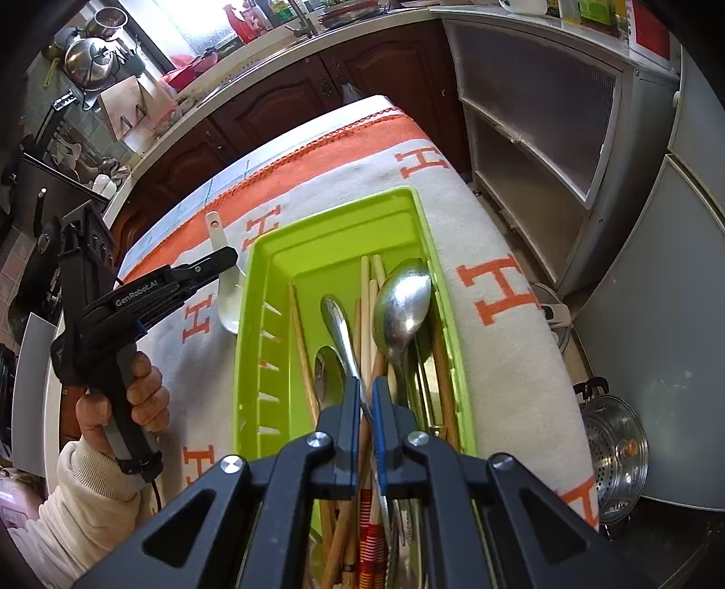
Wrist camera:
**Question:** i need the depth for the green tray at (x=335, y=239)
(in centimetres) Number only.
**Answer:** 18.7

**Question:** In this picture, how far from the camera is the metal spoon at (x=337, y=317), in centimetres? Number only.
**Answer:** 17.6

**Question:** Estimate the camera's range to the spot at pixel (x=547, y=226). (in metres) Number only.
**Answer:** 0.585

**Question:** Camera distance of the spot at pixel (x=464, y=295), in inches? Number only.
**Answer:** 6.4

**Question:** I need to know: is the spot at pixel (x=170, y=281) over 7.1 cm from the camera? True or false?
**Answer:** True.

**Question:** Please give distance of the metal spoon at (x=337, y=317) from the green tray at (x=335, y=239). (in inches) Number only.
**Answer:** 2.1

